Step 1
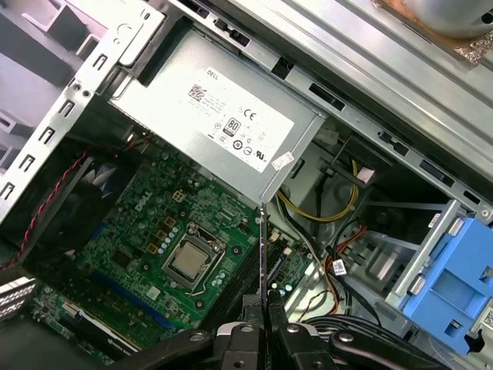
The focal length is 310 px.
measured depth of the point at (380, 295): 0.232 meters.
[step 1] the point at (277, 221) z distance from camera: 0.361 meters.
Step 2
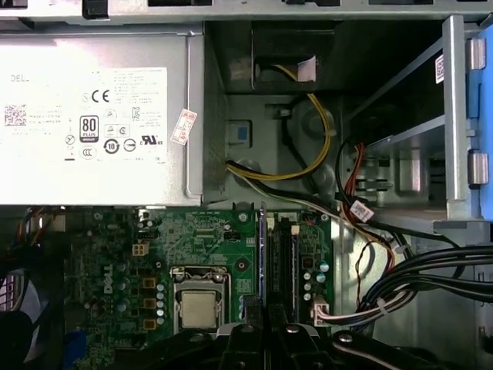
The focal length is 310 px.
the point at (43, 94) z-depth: 0.137 meters.
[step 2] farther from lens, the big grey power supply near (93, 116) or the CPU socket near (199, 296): The CPU socket.
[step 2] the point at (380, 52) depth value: 0.169 meters.
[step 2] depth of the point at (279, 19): 0.128 meters.
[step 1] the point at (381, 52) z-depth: 0.375 meters.
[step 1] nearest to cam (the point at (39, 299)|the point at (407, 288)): The point at (407, 288).
